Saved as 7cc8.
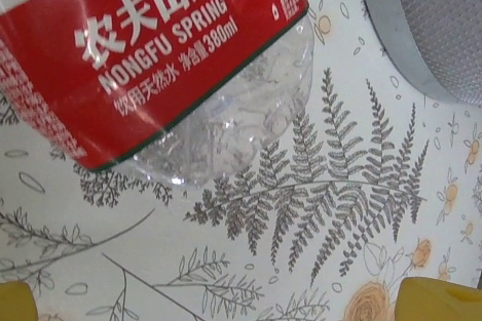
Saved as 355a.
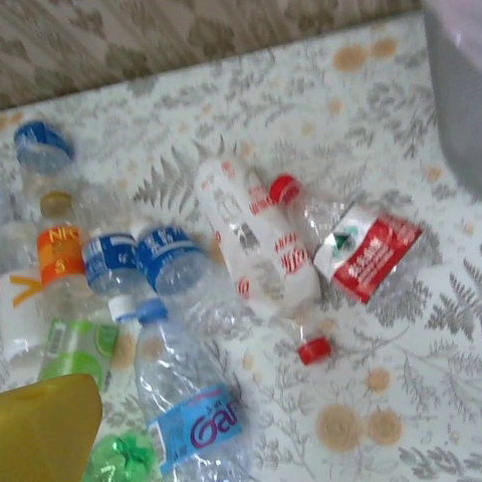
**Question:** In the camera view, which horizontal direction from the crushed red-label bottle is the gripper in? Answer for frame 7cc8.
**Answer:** right

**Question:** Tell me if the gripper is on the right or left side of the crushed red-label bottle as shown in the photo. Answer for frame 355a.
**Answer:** left

